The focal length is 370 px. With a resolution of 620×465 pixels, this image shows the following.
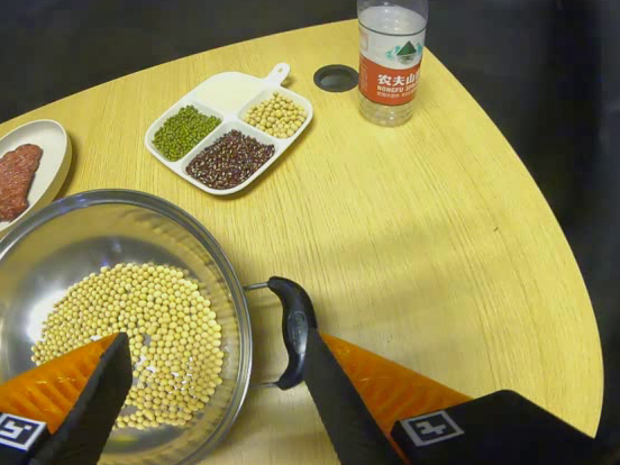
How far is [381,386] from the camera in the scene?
0.110m

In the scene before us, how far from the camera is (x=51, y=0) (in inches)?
12.11

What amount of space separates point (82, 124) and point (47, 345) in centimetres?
36.1

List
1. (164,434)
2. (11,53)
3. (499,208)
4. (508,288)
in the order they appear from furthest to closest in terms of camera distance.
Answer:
(11,53) → (499,208) → (508,288) → (164,434)

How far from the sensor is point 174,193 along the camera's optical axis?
35.1cm

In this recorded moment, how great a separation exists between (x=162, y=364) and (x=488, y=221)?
316mm

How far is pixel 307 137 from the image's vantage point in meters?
0.372

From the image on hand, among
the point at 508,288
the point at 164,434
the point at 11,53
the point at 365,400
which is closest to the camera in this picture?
the point at 365,400

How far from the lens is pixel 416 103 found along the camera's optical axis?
38.3 cm

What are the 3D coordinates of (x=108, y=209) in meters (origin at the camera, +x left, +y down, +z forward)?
(0.169, -0.019, 0.270)

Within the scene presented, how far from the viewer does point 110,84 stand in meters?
0.467

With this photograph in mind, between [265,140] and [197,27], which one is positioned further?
[197,27]

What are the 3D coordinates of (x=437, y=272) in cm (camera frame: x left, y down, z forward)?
(-10.9, 4.0, 29.1)

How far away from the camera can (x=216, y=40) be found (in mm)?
470

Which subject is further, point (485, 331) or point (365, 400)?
point (485, 331)

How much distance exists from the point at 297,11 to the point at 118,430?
635 millimetres

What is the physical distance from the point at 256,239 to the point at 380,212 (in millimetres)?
114

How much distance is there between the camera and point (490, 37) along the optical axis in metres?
0.508

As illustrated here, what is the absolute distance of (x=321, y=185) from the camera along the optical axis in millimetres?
341

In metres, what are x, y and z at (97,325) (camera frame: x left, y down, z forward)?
(0.188, 0.104, 0.281)

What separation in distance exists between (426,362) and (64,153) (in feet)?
1.508

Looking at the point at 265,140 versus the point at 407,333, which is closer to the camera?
the point at 407,333

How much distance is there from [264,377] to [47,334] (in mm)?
216
